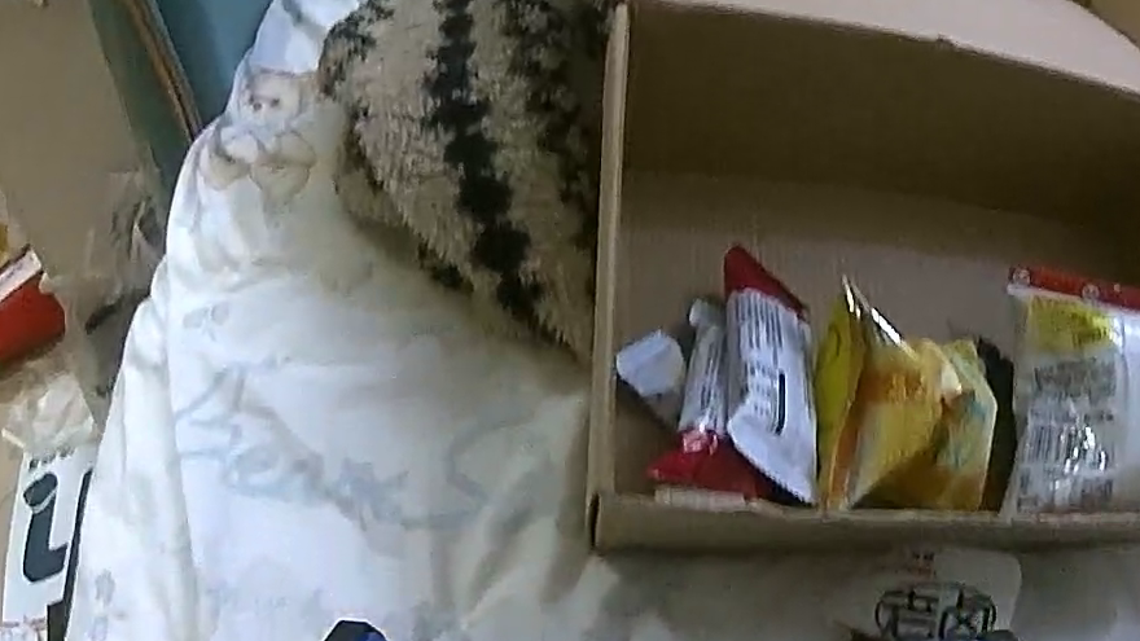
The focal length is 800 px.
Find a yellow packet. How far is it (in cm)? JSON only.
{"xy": [877, 389], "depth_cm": 26.9}
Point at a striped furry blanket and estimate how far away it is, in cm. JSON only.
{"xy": [468, 73], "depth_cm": 32.0}
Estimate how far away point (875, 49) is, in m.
0.275
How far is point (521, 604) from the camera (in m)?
0.275
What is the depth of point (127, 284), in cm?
71.1
